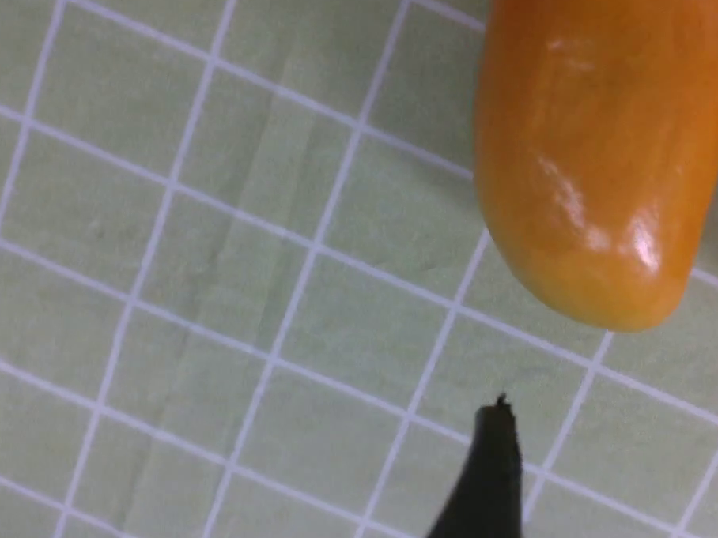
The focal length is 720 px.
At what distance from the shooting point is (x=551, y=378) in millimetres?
226

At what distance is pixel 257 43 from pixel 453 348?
0.11 meters

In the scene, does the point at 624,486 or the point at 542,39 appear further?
the point at 624,486

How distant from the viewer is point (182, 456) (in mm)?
249

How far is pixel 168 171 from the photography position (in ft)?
0.76

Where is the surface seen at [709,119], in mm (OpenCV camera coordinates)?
(80, -34, 159)

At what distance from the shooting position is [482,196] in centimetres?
18.4

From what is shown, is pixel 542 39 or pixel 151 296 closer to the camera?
pixel 542 39

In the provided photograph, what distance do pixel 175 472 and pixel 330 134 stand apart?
0.13 metres

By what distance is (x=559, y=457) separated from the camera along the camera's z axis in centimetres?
23.0

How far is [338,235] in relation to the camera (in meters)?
0.23

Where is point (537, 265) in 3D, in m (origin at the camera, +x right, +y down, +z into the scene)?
(0.045, -0.001, 0.178)

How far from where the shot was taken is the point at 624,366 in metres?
0.22

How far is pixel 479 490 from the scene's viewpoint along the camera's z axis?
8.7 centimetres

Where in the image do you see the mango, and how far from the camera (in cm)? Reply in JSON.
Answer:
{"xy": [603, 147], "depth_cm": 15.9}

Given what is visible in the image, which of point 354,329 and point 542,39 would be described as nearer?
point 542,39

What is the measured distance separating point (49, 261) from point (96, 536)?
9.7 cm

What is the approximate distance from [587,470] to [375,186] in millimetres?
115
